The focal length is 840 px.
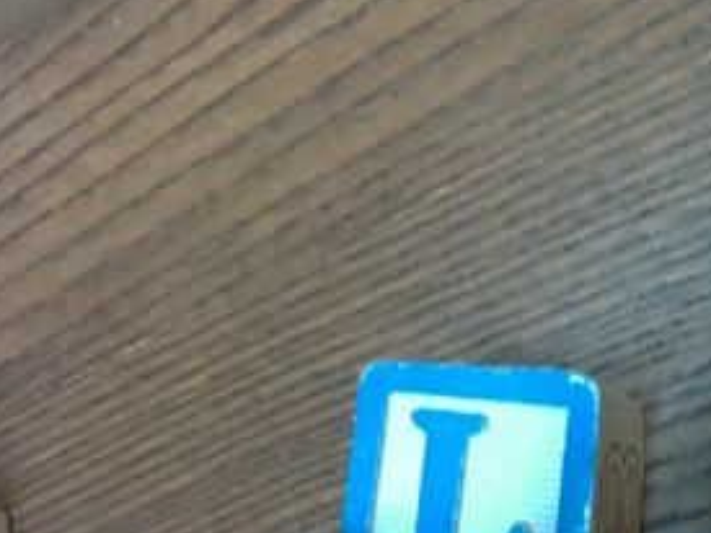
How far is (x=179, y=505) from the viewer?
0.490 ft

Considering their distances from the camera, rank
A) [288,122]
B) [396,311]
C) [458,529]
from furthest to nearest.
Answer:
[288,122], [396,311], [458,529]

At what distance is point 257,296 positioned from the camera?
0.153 m

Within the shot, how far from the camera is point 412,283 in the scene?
0.138m

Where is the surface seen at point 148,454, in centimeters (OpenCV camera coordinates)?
(-3.5, 3.3, 15.5)

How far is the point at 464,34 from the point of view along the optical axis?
0.146m

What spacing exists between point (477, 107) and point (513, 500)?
7.4cm

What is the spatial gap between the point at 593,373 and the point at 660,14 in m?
0.059

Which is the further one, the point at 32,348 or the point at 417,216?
the point at 32,348

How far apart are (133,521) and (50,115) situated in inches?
3.47

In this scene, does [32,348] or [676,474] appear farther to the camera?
[32,348]

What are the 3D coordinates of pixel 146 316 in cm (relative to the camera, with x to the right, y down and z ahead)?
(-3.7, 0.9, 16.4)

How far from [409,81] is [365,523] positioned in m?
0.082

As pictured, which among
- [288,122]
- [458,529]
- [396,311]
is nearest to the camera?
[458,529]

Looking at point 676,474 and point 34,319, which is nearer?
point 676,474

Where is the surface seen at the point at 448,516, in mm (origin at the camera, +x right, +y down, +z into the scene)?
(10, 27, 91)

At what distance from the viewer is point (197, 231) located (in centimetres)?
16.3

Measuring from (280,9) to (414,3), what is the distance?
2.9 centimetres

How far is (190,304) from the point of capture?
0.159 m

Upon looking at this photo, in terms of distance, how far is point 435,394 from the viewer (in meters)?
0.096

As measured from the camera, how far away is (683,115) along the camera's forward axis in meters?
0.123

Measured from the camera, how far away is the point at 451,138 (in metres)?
0.142

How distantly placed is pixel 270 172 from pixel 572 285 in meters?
0.062
